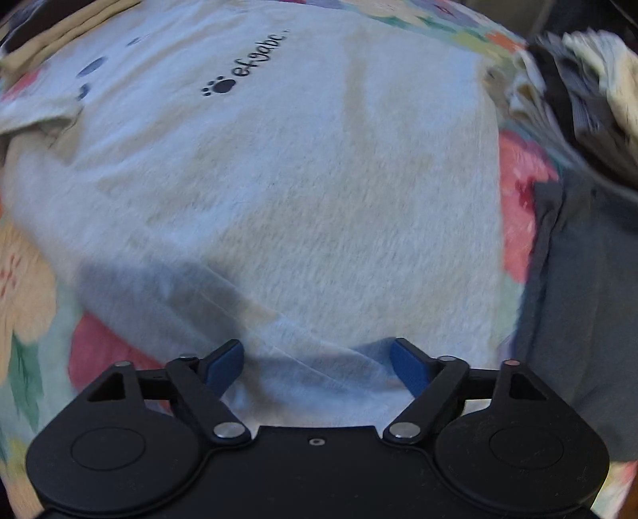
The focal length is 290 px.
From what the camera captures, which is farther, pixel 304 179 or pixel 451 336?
pixel 304 179

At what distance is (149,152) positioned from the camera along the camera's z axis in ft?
0.58

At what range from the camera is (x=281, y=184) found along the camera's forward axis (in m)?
0.17

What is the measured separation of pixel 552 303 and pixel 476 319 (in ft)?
0.23

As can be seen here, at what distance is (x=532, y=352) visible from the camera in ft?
0.48

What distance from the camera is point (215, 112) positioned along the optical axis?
0.19 metres

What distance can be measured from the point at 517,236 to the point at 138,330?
9.80 inches

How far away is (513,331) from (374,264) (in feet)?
0.32

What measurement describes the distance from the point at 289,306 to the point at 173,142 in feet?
0.48

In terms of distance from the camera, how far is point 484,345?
0.15m

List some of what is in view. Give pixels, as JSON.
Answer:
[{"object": "dark grey garment", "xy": [578, 300]}]

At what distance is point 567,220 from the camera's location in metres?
0.17

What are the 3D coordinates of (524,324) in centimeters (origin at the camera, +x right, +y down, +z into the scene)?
(13.3, 3.0, 15.4)

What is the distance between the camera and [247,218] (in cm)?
16.3

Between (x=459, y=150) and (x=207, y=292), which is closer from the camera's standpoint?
(x=207, y=292)

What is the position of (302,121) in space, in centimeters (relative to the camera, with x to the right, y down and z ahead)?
(-1.0, -11.3, 19.5)

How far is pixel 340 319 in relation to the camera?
14.8 centimetres

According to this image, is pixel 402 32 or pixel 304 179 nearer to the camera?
pixel 304 179
